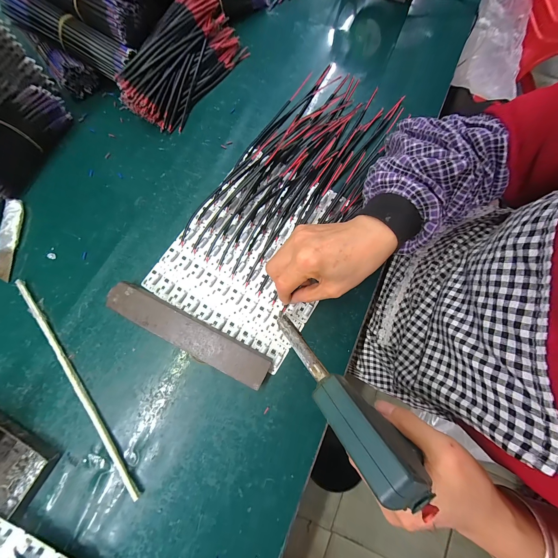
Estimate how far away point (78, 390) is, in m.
0.264
